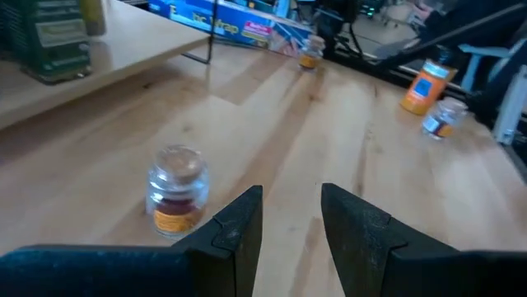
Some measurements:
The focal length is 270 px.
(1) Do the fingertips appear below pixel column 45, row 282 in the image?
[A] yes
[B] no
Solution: [B]
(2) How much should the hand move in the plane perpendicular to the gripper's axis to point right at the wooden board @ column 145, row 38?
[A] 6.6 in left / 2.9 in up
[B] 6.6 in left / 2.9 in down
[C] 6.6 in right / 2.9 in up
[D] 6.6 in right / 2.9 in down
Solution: [A]
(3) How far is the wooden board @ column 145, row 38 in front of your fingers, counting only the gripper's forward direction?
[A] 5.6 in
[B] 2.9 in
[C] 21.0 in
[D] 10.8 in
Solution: [D]
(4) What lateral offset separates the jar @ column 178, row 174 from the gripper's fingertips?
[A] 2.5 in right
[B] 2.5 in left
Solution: [B]
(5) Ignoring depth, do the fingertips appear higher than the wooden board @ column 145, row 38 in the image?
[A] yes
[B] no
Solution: [B]
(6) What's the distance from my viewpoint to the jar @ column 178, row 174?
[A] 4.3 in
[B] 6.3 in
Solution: [B]
